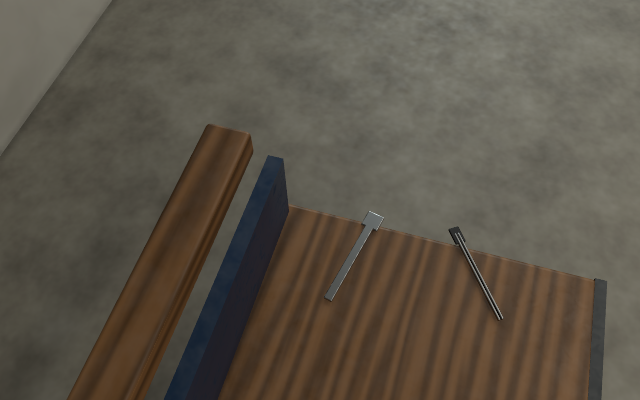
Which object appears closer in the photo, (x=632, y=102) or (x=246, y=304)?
(x=246, y=304)

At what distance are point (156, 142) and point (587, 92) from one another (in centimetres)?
225.4

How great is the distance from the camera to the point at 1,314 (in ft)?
8.327

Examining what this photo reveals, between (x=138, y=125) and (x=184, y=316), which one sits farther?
(x=138, y=125)

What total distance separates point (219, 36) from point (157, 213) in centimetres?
118.9

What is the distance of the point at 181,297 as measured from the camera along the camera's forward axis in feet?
3.505

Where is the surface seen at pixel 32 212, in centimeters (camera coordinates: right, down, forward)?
(-134.6, 5.9, 280.7)

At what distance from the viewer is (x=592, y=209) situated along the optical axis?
277.6 centimetres

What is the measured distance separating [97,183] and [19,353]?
84.7cm

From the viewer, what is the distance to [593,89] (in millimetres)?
3169

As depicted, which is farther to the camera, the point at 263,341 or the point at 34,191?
the point at 34,191

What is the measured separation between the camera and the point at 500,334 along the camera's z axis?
58.42 inches

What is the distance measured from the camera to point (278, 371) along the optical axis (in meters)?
1.442

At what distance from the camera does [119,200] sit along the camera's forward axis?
2.836 meters

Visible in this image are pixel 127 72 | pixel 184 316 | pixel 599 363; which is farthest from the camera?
pixel 127 72

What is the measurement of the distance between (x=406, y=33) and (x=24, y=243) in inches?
89.36

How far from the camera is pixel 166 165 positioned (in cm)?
294.1

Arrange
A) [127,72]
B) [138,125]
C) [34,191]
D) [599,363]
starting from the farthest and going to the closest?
[127,72]
[138,125]
[34,191]
[599,363]

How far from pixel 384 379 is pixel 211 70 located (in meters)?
2.296

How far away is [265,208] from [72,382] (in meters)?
1.469

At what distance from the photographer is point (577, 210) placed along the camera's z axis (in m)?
2.774

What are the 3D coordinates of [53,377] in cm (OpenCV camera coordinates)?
(-106.4, 70.9, 239.3)

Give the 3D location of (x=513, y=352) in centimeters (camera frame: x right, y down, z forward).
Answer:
(47.1, 37.1, 145.9)
